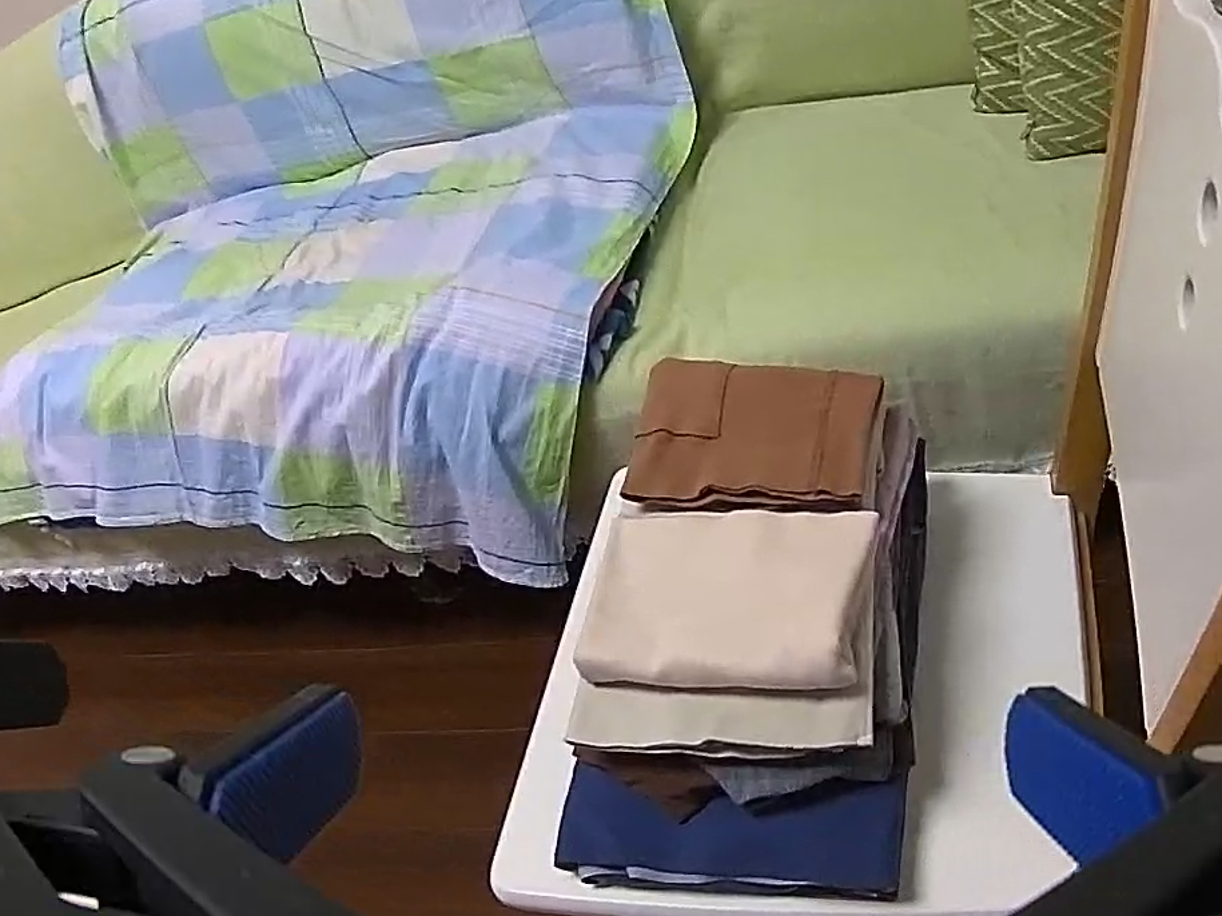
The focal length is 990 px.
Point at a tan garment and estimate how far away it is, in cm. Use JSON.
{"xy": [725, 435], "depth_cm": 64.1}
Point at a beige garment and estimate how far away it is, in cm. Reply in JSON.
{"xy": [696, 598], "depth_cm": 58.4}
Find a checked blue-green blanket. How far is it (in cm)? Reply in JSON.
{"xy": [399, 122], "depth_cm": 144.5}
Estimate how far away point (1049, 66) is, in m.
1.082
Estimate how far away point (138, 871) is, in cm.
7.1
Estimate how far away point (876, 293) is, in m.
1.030
